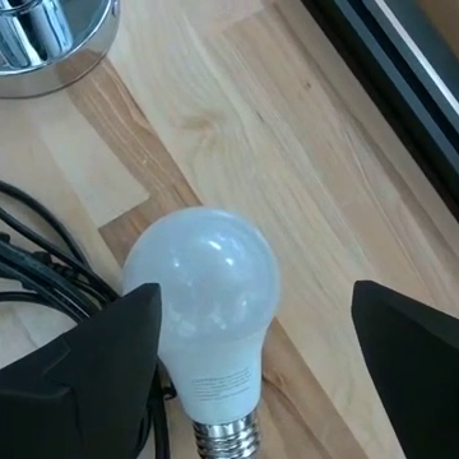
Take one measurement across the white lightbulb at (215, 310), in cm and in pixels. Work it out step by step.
True size ≈ 7.6 cm
Opposite edges: (171, 213), (258, 402)
Apparent size = √((258 − 171)² + (402 − 213)²) = 208 px
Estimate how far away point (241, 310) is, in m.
0.14
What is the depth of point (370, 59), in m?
0.20
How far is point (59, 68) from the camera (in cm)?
18.2
